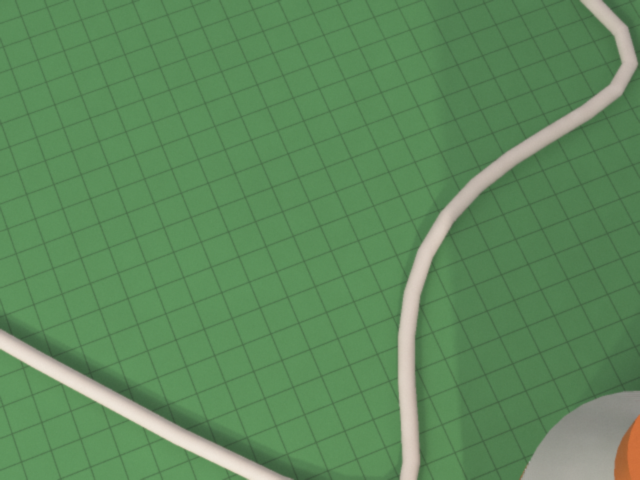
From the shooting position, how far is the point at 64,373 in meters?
0.424

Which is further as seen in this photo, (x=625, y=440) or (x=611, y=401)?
(x=611, y=401)

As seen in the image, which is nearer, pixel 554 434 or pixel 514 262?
pixel 554 434

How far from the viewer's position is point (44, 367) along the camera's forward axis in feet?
1.396

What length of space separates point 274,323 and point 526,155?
100 millimetres

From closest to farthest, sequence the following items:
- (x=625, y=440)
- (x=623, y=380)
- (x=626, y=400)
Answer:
(x=625, y=440), (x=626, y=400), (x=623, y=380)

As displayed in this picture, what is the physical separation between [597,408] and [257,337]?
0.156 m

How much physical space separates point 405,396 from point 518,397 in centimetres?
3.6

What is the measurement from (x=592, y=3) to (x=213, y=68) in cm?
13.3

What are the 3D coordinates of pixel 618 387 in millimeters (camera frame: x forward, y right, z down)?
(427, 93, 46)

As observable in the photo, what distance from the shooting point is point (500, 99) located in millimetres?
467

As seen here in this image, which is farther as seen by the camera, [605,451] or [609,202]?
[609,202]

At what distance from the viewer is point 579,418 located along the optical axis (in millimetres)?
301

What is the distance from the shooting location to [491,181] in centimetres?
45.1

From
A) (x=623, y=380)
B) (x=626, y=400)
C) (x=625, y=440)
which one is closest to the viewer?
(x=625, y=440)

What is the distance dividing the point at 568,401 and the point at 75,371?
15.3cm

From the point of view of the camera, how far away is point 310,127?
1.519ft

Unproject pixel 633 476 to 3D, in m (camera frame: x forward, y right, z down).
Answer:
(0.253, 0.057, 0.043)

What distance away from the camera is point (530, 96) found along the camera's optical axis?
0.467m

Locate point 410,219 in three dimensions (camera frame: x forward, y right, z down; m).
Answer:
(0.450, 0.030, -0.007)

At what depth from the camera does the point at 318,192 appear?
0.454 m

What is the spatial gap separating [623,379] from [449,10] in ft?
0.469

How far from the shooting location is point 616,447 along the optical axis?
0.276 meters
